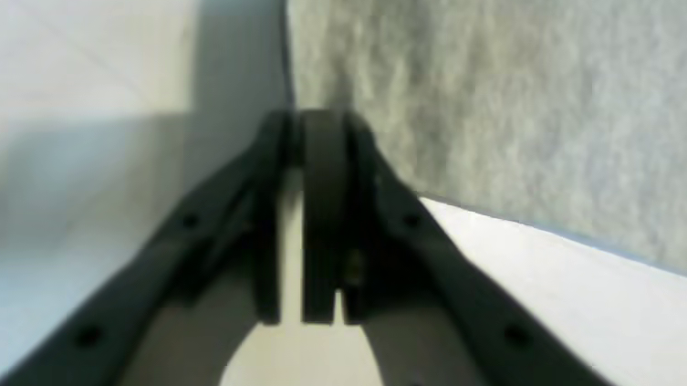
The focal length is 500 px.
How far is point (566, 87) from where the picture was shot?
0.162 meters

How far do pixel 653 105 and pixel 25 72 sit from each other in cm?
19.5

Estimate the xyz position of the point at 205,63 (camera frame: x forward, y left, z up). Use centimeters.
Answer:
(10.9, 3.1, 2.9)

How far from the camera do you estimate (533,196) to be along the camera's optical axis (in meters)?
0.157

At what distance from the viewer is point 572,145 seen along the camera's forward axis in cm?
16.4

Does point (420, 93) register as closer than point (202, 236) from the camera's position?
No

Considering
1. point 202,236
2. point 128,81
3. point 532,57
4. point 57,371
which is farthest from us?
point 532,57

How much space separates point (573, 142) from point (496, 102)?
0.034 meters

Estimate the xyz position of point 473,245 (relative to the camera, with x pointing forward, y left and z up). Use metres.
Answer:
(0.151, -0.038, -0.015)

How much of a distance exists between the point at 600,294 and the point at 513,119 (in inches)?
2.76

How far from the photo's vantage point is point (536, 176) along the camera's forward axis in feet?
0.515

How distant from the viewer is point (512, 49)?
151 mm

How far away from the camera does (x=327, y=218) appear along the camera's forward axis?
0.090 m

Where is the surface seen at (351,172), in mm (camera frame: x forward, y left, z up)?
(93, -1, 4)

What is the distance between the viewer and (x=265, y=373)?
0.387 ft

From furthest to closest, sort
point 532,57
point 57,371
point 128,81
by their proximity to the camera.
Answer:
point 532,57 > point 128,81 > point 57,371

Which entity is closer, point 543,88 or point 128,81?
point 128,81

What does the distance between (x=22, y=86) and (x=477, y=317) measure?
0.094 meters

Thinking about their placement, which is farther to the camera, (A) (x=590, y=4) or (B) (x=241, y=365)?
(A) (x=590, y=4)

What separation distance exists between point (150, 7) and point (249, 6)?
0.022 metres

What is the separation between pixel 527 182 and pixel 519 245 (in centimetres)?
1.9

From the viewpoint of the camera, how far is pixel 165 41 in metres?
0.106

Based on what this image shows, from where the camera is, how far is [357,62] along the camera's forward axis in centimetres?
12.6
